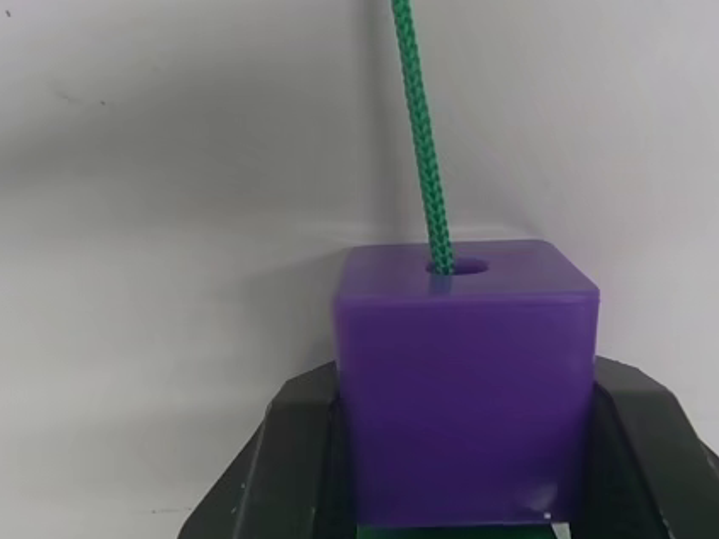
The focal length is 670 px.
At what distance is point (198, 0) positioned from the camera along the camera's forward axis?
9.9 centimetres

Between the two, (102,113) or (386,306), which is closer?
(386,306)

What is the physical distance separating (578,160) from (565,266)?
0.02 meters

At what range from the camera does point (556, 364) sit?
0.07 m

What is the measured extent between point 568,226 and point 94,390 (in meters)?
0.08

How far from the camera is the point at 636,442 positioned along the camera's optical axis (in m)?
0.07

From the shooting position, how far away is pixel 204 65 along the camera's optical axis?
3.98 inches

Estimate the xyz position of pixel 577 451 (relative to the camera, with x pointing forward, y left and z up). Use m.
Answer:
(0.075, -0.025, -0.021)

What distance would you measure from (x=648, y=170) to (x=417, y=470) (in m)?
0.06

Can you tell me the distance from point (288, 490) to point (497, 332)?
2.8 cm

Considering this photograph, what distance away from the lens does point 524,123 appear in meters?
0.10

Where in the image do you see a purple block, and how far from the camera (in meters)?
[466, 385], 0.074 meters

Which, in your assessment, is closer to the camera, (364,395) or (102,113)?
(364,395)

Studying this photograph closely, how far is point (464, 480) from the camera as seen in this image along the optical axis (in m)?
0.08

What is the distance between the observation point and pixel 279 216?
0.345 feet

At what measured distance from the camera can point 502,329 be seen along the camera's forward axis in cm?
7.2

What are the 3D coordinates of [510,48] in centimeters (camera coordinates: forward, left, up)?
(9.7, -2.2, 3.1)
